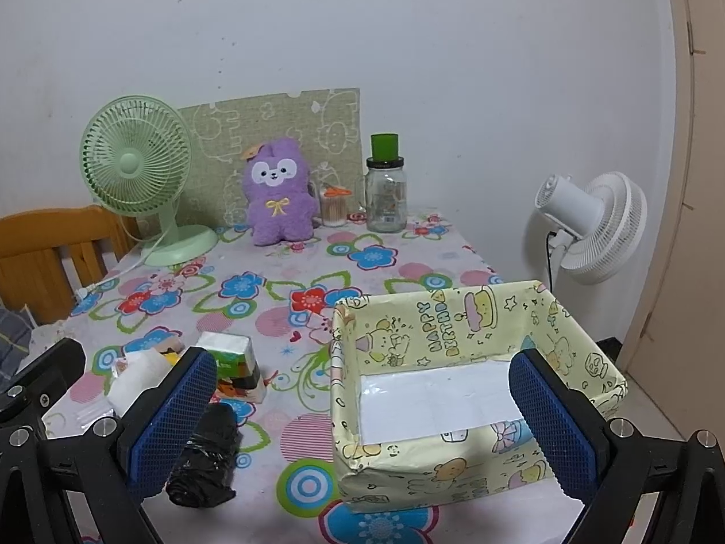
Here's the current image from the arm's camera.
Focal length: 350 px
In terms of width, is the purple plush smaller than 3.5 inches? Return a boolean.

false

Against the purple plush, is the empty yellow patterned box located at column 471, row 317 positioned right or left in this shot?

right

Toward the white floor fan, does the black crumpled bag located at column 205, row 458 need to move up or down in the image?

up

